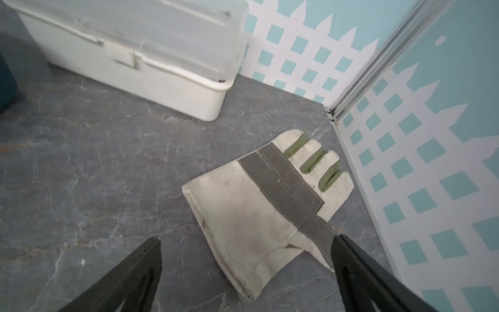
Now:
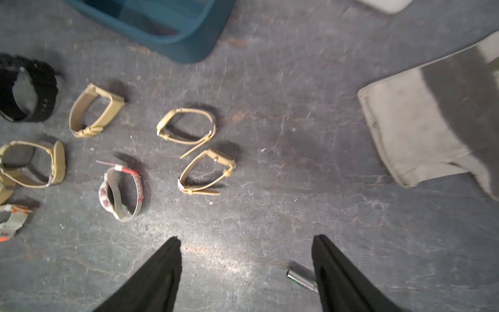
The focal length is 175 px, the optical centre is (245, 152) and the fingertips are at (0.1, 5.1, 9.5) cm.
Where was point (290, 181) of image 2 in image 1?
out of view
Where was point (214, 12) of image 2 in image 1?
out of view
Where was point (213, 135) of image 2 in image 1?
out of view
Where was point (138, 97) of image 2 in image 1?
out of view
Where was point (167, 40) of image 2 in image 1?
out of view
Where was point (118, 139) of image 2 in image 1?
out of view
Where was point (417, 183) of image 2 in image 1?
[261, 288]
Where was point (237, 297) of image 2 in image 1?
out of view
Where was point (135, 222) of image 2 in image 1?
out of view
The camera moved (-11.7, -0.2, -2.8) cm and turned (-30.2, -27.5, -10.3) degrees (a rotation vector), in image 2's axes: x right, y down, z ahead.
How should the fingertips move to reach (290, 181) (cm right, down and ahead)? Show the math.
Match in image 1: out of view, so can't triangulate
Depth ≈ 22.9 cm
Right of the camera ≈ 5.8 cm
Down from the camera ≈ 3.6 cm
Offset = (right, down, depth) - fingertips = (5.8, 3.6, 22.9) - (0.1, 5.1, 9.5) = (5.7, -1.5, 13.4) cm
Would the fingertips close on that exact spot? no
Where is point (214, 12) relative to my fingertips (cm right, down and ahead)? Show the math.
Match in image 1: out of view, so can't triangulate
Depth ≈ 20.0 cm
Right of the camera ≈ -3.6 cm
Down from the camera ≈ -14.9 cm
Offset = (right, down, depth) - fingertips = (-3.6, -14.9, 20.0) - (0.1, 5.1, 9.5) = (-3.7, -20.0, 10.5) cm
Would the fingertips close on that exact spot? no
